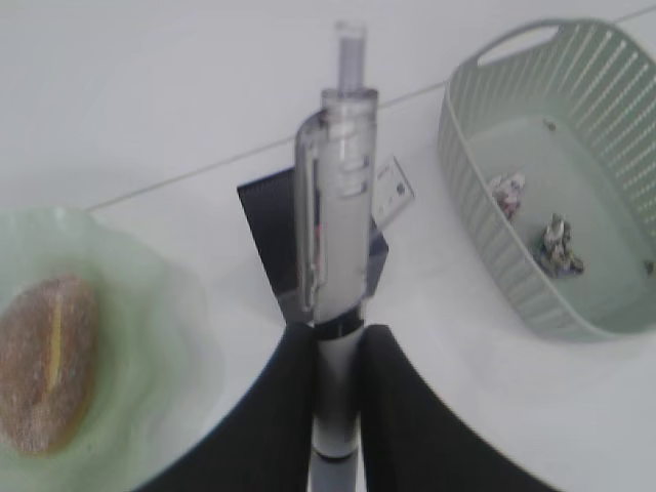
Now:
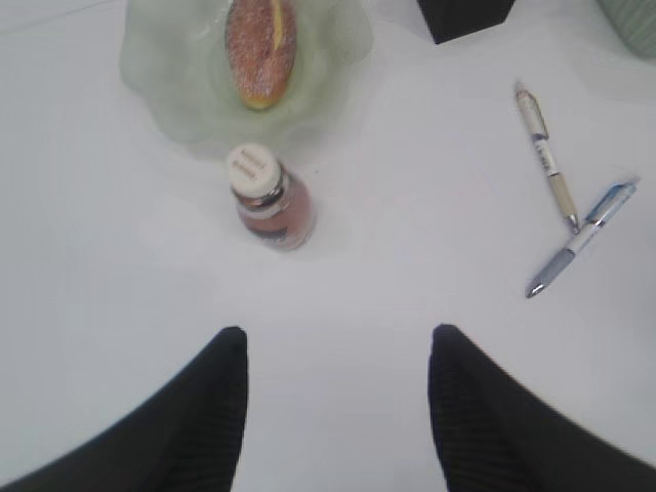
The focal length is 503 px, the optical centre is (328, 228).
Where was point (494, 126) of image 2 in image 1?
hidden
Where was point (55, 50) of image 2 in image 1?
out of view
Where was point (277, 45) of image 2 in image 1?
[51, 384]
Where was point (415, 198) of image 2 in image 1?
out of view
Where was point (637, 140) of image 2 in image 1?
[557, 459]
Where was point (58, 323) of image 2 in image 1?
out of view
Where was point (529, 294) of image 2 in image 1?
out of view
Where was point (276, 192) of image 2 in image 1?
out of view
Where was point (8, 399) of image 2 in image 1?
out of view
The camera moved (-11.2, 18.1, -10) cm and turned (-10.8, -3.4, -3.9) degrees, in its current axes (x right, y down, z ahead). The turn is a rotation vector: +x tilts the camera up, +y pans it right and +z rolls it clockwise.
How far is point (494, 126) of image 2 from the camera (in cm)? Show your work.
In image 1: hidden, so can't triangulate
Depth by eye: about 47.0 cm
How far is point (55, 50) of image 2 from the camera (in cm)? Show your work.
In image 1: out of view, so can't triangulate
Depth by eye: about 50.2 cm
